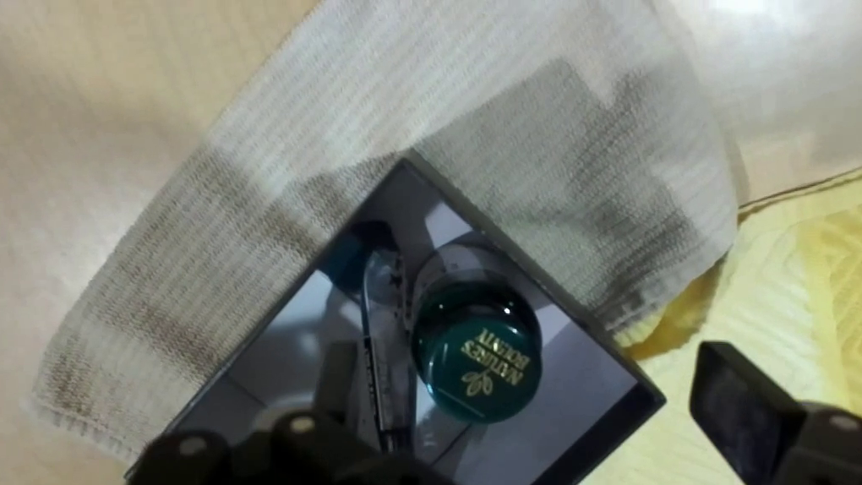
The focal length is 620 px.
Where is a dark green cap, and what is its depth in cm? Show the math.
Location: (482, 353)
Edge pixels: (424, 380), (540, 359)
Size in pixels = sqrt((540 - 424)**2 + (380 - 359)**2) = 118 px
Physical size ~ 3.9 cm
Depth = focal length * physical size / size in pixels = 620 * 3.9 / 118 = 20.5 cm
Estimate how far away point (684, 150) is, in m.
0.279
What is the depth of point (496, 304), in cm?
21.0
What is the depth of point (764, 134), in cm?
29.2
